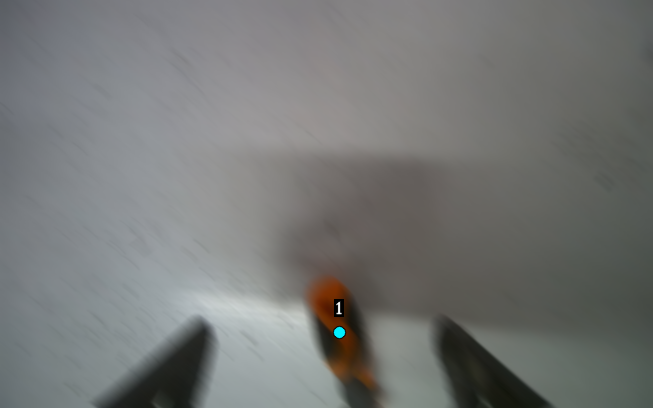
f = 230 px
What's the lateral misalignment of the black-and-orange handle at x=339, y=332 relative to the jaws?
0.8 centimetres right

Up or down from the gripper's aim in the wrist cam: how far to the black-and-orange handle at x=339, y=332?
1.6 centimetres down

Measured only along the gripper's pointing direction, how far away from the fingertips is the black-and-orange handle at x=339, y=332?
1.1 centimetres

